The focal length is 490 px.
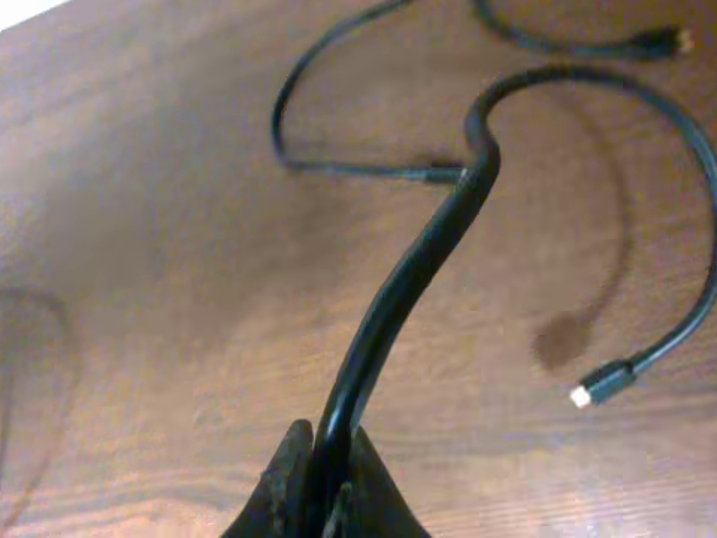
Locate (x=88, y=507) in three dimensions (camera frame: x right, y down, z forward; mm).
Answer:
(-162, 144, 281)

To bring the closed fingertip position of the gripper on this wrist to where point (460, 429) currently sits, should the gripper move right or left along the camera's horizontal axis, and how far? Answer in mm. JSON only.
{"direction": "right", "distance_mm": 57}

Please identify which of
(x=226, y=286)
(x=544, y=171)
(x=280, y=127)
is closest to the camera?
(x=544, y=171)

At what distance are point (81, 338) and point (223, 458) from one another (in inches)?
5.18

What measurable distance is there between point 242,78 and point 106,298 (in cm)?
18.0

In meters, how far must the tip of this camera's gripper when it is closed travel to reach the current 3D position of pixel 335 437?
0.014

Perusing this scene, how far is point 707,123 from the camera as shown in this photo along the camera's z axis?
0.263 meters

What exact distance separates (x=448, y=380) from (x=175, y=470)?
165 millimetres

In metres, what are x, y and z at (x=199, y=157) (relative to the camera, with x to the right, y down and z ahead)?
(-0.111, -0.077, 0.331)

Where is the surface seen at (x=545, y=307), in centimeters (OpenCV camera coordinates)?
(9.7, 2.0, 25.6)

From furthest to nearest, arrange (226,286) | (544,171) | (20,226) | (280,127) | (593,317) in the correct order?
(20,226), (280,127), (226,286), (544,171), (593,317)

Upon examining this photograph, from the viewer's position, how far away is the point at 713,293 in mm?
240

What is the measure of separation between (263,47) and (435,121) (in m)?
0.142

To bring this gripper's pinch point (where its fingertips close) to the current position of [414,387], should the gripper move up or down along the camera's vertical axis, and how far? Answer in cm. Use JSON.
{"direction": "down", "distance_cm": 2.8}

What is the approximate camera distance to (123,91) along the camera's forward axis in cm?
36.3

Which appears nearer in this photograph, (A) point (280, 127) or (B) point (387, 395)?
(B) point (387, 395)

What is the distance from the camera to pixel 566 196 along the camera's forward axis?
10.56 inches

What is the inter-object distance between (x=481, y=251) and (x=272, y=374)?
0.449 ft

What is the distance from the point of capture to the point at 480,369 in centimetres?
25.5

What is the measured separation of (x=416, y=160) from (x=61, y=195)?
26.4cm

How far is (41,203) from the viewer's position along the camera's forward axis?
13.90 inches

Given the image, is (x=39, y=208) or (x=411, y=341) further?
(x=39, y=208)

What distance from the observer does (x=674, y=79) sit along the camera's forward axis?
10.74 inches

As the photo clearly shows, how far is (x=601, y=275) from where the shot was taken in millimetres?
254

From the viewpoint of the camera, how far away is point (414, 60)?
1.026 ft

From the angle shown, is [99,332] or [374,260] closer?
[374,260]

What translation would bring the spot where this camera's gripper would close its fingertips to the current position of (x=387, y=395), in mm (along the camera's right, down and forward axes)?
(21, 33, 166)
